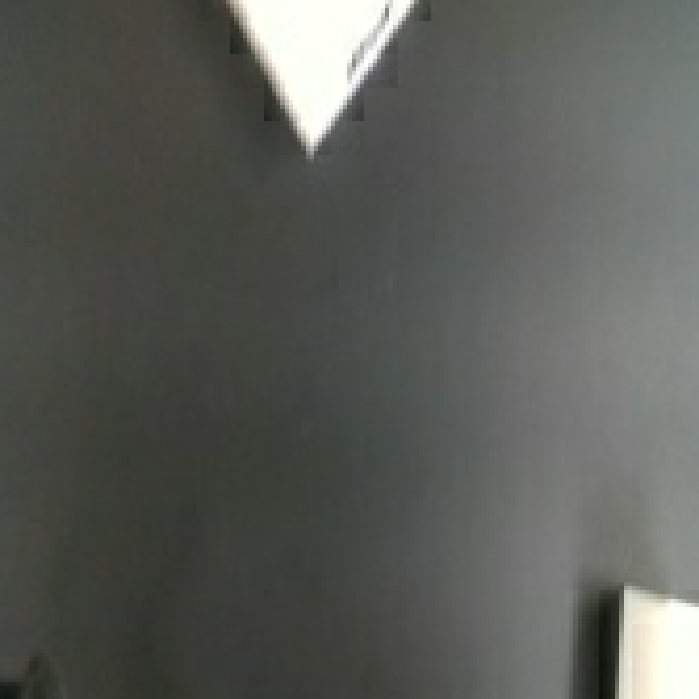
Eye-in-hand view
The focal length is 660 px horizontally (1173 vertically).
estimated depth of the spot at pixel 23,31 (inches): 9
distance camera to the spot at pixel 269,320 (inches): 9
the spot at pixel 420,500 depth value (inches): 9
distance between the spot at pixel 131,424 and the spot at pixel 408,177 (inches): 4
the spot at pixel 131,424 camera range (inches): 9
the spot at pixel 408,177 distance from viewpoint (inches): 10
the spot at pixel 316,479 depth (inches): 9
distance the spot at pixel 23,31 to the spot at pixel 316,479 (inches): 5
